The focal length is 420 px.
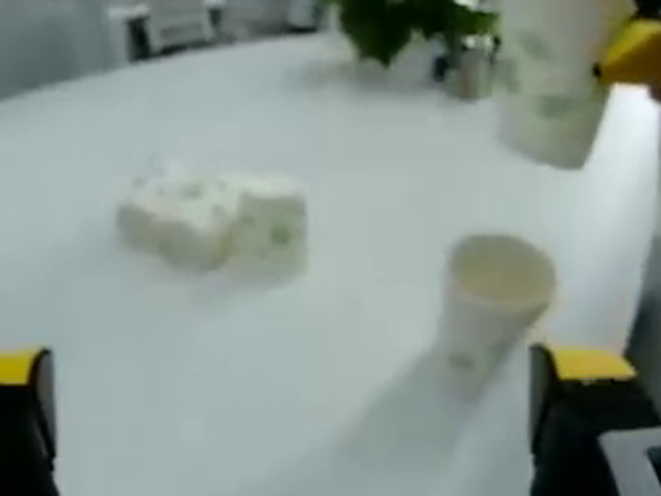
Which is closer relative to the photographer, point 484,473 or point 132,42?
point 484,473

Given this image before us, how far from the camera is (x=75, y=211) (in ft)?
1.363

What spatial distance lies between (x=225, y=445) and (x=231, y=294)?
5.48 inches

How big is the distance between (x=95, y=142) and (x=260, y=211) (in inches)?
16.65

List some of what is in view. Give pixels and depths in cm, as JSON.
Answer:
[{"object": "potted plant", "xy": [396, 4], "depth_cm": 67.1}, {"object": "crumpled white packet", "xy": [213, 221], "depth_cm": 34.1}]

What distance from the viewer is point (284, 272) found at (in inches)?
14.11

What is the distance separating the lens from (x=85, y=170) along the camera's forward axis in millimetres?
493

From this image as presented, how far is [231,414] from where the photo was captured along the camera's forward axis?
0.828 ft

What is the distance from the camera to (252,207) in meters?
0.316

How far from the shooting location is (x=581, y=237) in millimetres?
425

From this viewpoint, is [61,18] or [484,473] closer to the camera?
[484,473]

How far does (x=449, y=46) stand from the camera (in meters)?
0.780

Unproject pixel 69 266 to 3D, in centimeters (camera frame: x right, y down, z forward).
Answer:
(-24.4, 2.7, 34.3)

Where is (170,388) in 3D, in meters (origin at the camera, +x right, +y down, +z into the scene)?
(-0.105, 0.100, 0.261)

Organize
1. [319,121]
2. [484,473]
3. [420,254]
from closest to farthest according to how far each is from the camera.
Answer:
[484,473] < [420,254] < [319,121]

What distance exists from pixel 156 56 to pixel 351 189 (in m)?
2.648

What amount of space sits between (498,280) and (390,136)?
433mm

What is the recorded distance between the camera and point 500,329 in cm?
22.4
